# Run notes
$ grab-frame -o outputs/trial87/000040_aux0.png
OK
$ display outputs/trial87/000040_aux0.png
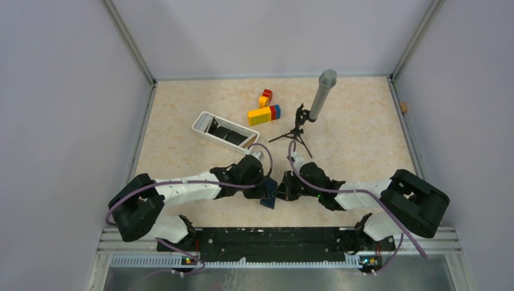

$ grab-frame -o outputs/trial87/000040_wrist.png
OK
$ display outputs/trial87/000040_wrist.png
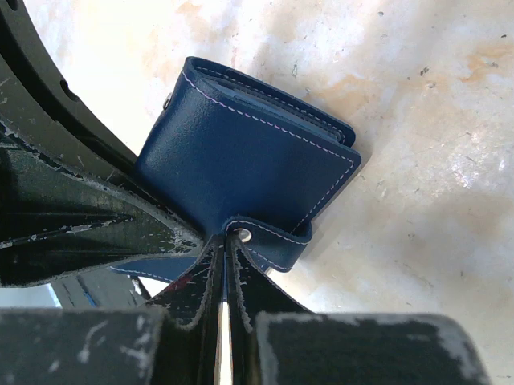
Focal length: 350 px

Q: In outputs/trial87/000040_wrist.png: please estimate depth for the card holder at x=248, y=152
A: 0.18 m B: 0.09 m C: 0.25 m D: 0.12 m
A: D
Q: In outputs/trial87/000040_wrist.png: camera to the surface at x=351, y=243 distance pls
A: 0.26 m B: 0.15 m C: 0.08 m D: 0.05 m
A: B
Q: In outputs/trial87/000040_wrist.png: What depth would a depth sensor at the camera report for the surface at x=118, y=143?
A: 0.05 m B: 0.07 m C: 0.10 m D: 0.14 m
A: D
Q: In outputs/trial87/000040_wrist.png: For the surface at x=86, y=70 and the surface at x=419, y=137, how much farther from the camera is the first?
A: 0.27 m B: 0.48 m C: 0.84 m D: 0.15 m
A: D
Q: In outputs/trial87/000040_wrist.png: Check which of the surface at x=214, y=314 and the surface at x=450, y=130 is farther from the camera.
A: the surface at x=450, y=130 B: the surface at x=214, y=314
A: A
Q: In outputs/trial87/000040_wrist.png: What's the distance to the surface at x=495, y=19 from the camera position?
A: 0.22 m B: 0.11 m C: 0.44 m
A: B
